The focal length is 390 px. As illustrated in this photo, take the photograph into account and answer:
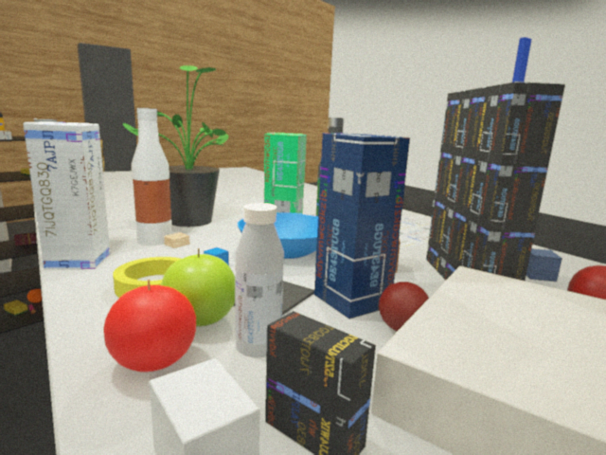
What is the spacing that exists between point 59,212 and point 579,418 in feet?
2.004

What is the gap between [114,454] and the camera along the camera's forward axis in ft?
0.877

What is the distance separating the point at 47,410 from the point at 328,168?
51.79 inches

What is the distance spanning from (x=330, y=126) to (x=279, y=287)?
0.452 meters

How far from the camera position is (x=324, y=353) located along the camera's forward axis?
9.84 inches

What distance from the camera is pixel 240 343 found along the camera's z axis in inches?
15.17

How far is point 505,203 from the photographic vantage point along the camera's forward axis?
0.457 m

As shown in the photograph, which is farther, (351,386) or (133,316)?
(133,316)

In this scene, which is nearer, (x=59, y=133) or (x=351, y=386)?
(x=351, y=386)

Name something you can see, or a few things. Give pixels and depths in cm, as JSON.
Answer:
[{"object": "bottle", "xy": [258, 280], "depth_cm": 36.0}, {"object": "ball", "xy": [401, 303], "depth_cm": 41.3}, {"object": "box", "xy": [492, 177], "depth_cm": 46.2}]

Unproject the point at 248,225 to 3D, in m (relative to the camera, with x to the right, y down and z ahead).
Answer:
(-0.050, -0.002, 0.362)

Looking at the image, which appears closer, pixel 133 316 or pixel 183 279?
pixel 133 316

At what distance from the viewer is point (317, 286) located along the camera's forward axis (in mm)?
513

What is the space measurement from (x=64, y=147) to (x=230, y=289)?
317 millimetres

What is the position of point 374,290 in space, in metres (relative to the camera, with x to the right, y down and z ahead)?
(0.086, 0.076, 0.474)

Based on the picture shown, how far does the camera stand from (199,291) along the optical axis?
15.62 inches

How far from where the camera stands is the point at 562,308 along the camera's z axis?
1.269ft

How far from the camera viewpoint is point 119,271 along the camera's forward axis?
0.512 meters
